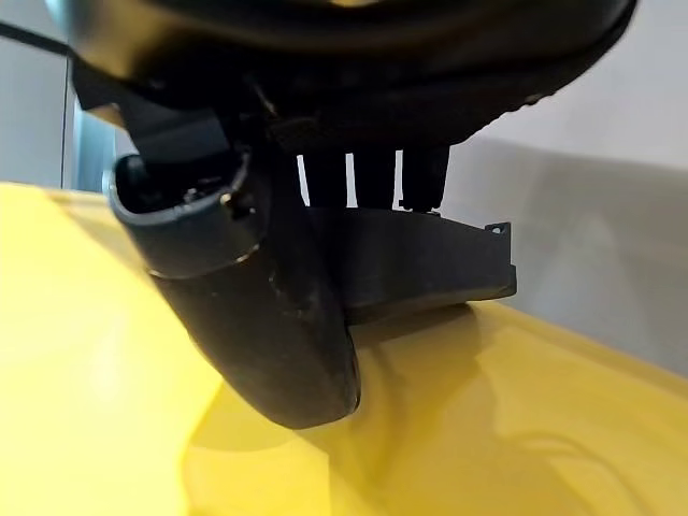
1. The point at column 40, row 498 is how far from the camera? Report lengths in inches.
3.1 in
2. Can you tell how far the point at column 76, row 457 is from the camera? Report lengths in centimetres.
9.0 cm
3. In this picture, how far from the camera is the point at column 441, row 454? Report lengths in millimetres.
113 mm
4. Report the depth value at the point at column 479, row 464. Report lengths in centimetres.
11.7 cm
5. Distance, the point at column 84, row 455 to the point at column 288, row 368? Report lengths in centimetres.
7.2 cm
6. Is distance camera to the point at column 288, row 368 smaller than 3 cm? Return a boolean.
false
